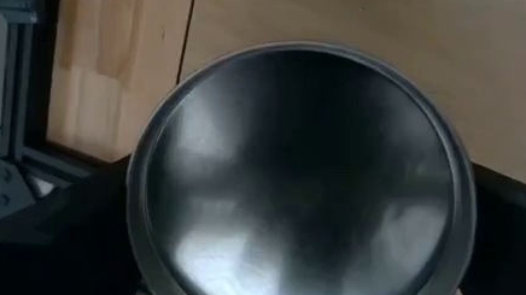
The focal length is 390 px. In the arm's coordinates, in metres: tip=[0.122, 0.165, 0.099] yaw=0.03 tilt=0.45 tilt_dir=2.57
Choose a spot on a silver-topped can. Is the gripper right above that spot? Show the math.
Silver-topped can: pixel (299, 178)
Where the gripper would land: (301, 164)
Gap right in the image ~ 0.005 m
Gap up in the image ~ 0.001 m
Image right, in the arm's axes = (cos(yaw), sin(yaw)) = (cos(0.03), sin(0.03)) = (1.000, 0.030)
Image up, in the arm's axes = (-sin(yaw), cos(yaw)) = (-0.030, 1.000)
Move = gap right * image right + gap up * image up = 0.005 * (1.000, 0.030) + 0.001 * (-0.030, 1.000) = (0.005, 0.001) m
Goal = tip + move = (0.122, 0.165) + (0.005, 0.001) = (0.127, 0.166) m
Distance to move = sqrt(0.005**2 + 0.001**2) = 0.005 m
Lined up (within 0.02 m)? 0.005 < 0.02, so yes
